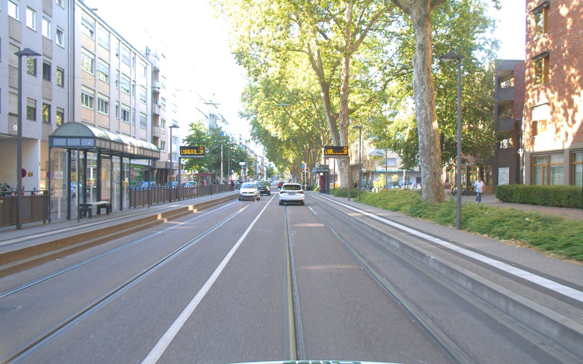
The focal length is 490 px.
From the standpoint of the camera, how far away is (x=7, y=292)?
6.94 m

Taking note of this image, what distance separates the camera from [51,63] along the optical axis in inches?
1339

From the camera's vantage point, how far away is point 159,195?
27.9 meters

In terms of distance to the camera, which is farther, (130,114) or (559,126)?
(130,114)

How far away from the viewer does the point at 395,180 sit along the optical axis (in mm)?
72268

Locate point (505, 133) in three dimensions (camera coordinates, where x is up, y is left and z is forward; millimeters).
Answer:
(4713, -22737, 53340)

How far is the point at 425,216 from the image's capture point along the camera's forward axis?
16.9 m

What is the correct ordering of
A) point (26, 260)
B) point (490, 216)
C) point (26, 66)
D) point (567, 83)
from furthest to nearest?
point (26, 66), point (567, 83), point (490, 216), point (26, 260)

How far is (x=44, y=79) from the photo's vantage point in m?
34.4

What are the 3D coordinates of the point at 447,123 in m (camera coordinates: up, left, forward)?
(5.17, -14.62, 47.29)

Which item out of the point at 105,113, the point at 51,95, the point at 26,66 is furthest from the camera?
the point at 105,113

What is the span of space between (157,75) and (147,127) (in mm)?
8410

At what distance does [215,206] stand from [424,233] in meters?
20.7

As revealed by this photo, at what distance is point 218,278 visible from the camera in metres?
7.72

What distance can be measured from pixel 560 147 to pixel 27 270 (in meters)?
29.4

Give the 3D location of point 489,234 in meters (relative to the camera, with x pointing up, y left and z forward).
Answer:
(-1.25, -4.51, 11.48)

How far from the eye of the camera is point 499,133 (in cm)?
4893

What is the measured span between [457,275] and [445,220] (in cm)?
809

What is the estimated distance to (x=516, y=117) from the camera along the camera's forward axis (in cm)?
5154

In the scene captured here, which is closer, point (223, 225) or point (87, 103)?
point (223, 225)

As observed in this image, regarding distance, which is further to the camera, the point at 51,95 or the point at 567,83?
the point at 51,95

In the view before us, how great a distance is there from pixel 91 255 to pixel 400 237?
6516 millimetres

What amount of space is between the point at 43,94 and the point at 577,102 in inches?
1304
